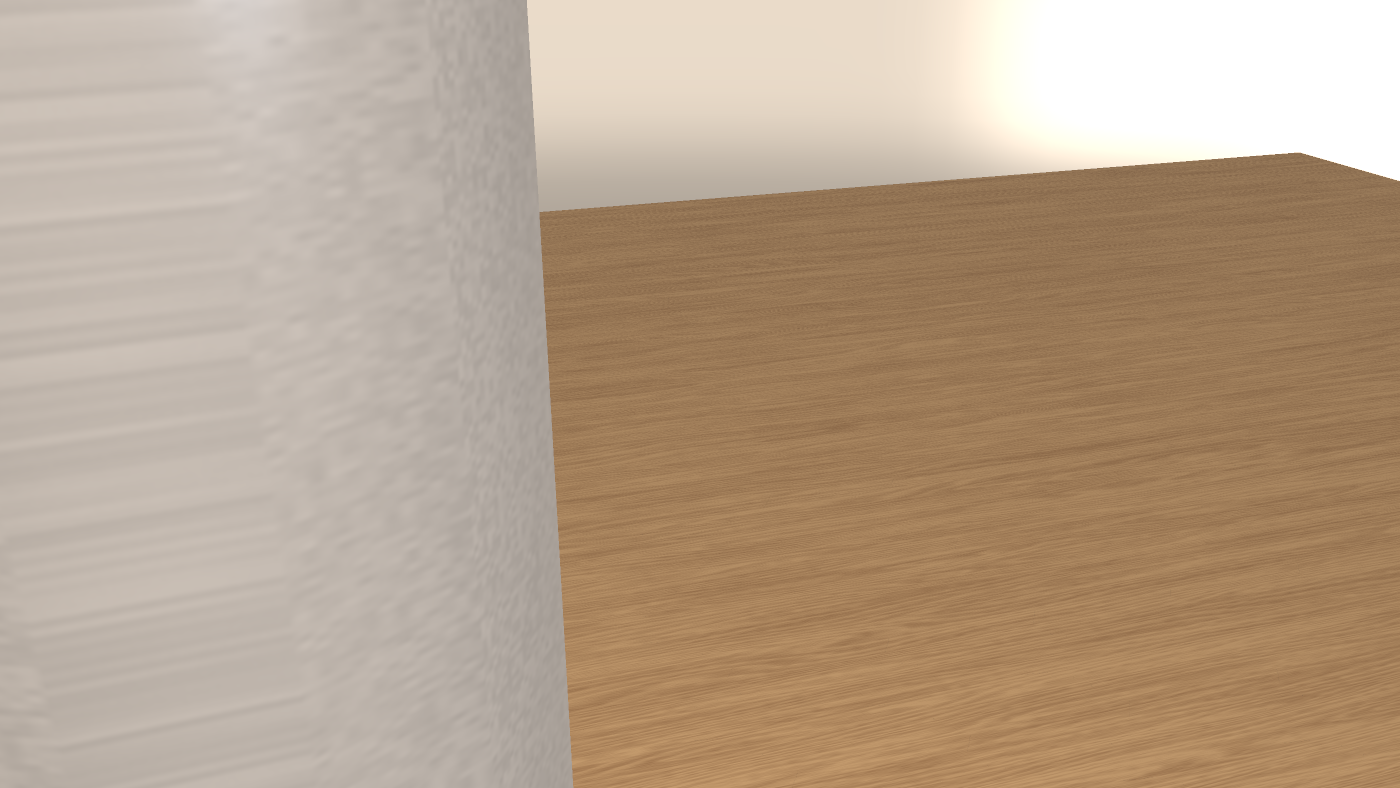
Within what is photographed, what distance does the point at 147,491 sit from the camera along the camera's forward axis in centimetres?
9.9

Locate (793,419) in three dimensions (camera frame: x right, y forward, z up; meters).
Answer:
(0.209, 3.029, -0.057)

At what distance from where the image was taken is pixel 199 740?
0.356ft

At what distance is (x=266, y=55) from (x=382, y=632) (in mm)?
49

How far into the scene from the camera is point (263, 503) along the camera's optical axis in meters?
0.103

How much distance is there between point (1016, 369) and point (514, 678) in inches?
129.41

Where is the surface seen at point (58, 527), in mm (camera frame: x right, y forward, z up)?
(-46, 98, -10)

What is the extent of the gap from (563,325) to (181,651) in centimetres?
353.1

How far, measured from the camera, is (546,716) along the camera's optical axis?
14.1 cm

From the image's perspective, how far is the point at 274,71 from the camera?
0.307 ft

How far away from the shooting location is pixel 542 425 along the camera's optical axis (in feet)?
0.430

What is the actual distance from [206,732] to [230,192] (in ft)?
0.145

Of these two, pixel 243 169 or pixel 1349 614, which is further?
pixel 1349 614

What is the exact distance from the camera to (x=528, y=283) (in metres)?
0.124

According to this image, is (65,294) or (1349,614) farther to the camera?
(1349,614)

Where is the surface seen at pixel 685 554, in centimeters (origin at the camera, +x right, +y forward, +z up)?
(-2.6, 245.3, -29.1)

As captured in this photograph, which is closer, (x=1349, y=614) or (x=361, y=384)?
(x=361, y=384)

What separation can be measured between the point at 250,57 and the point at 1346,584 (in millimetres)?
2570

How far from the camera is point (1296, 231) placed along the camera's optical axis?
4511 mm

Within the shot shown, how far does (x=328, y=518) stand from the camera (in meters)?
0.107
